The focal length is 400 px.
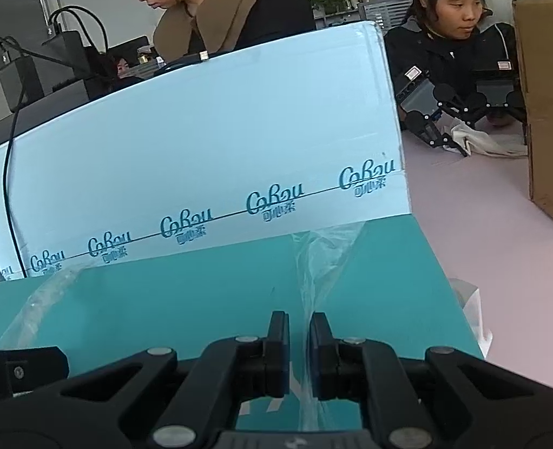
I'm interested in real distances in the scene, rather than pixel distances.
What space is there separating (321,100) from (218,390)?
0.946ft

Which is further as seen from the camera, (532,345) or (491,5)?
(491,5)

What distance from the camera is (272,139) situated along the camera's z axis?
1.102 ft

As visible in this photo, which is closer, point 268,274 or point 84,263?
point 268,274

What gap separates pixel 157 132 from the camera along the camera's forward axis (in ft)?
1.085

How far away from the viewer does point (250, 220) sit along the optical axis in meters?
0.367

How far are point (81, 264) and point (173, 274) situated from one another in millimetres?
239

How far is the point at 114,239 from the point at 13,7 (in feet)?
12.214

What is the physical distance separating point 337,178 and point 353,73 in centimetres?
9.4

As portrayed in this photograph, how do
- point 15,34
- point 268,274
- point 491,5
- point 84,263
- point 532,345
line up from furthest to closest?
1. point 491,5
2. point 15,34
3. point 84,263
4. point 532,345
5. point 268,274

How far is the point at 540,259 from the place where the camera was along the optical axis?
37.7cm

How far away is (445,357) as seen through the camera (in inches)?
3.26

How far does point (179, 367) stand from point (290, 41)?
10.99 inches

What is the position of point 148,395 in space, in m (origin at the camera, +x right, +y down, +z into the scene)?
(-0.026, 0.034, 0.072)

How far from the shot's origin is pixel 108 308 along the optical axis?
18.8 cm

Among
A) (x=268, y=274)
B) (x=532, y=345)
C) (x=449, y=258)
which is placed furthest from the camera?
(x=449, y=258)

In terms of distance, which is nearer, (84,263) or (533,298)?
(533,298)

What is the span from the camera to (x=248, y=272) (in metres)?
0.193

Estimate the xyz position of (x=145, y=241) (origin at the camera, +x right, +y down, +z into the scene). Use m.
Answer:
(-0.126, 0.016, 0.374)

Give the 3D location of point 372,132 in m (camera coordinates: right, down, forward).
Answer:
(0.082, -0.079, 0.335)

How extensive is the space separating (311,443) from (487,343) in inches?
11.79

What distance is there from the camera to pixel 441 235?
0.481 metres

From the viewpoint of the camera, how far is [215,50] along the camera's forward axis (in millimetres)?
750
